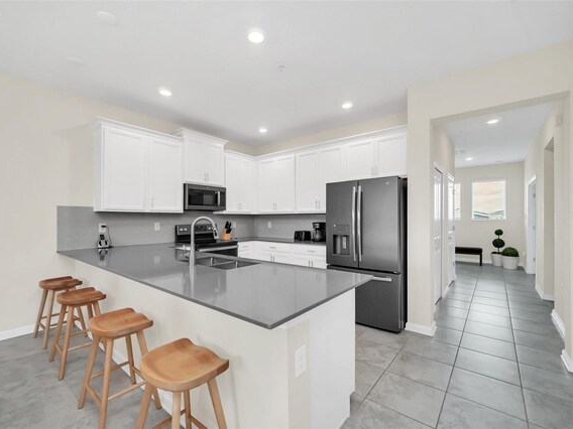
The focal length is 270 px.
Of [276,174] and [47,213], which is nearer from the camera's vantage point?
[47,213]

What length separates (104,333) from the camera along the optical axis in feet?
5.47

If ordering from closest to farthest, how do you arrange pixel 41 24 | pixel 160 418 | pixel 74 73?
1. pixel 160 418
2. pixel 41 24
3. pixel 74 73

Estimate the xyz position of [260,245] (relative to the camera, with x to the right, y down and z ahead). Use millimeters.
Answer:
(-460, 543, 4760)

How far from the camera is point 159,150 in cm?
375

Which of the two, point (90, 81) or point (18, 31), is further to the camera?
point (90, 81)

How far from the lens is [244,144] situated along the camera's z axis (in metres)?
5.48

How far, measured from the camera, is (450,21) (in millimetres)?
2105

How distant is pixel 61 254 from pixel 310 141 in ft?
13.1

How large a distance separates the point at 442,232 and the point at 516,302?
4.86 feet

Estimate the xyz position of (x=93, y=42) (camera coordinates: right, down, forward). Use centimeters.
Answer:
(-168, -149, 232)

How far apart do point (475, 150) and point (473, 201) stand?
2.59 meters

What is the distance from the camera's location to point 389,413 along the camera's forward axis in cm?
183

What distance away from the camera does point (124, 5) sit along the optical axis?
1930 millimetres

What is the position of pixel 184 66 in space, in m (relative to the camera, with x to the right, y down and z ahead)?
(-1.03, -1.48, 2.68)

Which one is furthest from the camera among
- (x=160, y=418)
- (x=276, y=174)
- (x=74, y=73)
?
(x=276, y=174)

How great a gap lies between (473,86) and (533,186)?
4.13 metres

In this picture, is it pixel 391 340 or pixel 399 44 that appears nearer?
pixel 399 44

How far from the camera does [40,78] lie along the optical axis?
2.92m

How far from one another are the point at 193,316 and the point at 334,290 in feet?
2.92

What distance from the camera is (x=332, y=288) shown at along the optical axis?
1512 mm

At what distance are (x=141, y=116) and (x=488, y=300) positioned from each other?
6.00 meters

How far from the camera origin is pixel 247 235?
18.2 ft
